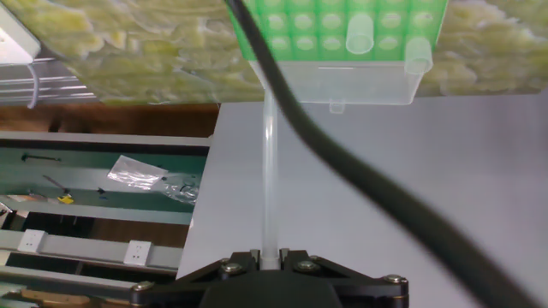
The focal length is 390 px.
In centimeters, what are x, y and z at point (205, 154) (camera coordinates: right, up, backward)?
(-17.5, -1.0, -95.6)

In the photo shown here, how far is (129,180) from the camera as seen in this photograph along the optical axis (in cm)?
115.6

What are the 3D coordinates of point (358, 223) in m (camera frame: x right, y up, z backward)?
(0.124, -0.111, -0.586)

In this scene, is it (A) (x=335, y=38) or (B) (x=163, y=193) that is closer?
(A) (x=335, y=38)

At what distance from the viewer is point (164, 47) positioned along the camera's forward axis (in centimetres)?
47.2

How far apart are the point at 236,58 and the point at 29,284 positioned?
131.9 centimetres

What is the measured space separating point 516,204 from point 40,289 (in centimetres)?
143.0

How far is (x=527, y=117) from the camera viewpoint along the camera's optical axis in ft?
1.99

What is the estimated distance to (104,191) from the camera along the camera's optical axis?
1284 mm

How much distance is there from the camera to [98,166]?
110.5 centimetres

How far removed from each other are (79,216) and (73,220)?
0.12 m

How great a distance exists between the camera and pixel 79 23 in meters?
0.46

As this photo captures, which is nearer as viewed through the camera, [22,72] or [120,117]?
[22,72]

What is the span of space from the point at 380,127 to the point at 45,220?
5.593 ft

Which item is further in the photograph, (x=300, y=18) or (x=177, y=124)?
(x=177, y=124)

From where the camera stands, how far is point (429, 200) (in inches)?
22.88

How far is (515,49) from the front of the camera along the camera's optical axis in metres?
0.40
